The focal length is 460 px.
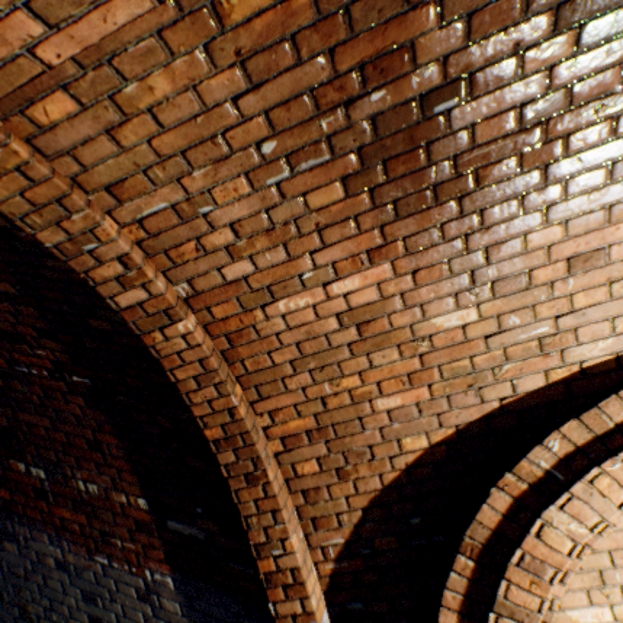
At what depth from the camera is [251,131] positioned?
1600 millimetres

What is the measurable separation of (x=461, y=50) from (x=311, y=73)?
454mm

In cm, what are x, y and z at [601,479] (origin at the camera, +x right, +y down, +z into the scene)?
(132, 78, 221)

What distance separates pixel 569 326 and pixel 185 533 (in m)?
2.55

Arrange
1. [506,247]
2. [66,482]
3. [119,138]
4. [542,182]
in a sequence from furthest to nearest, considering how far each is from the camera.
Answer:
1. [66,482]
2. [506,247]
3. [542,182]
4. [119,138]

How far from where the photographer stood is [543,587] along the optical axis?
2.22 meters

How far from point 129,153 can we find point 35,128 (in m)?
0.28

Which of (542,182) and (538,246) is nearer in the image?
(542,182)

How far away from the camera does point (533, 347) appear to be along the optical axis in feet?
7.76

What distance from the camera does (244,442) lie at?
2.49m

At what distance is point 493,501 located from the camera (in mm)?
2338

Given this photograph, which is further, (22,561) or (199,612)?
(22,561)

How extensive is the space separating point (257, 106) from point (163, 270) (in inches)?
32.9

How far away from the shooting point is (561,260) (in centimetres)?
217

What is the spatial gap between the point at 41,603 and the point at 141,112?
362 cm

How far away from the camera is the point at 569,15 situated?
1522 mm

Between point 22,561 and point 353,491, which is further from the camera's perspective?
point 22,561

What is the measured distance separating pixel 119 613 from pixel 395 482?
221cm

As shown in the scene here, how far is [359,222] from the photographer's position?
1984mm

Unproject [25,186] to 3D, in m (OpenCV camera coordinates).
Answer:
(-0.96, -0.41, 1.52)

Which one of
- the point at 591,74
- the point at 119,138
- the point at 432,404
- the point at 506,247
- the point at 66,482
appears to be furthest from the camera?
the point at 66,482

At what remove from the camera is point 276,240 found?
199 centimetres

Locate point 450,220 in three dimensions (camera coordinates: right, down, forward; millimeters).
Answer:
(557, -361, 2020)
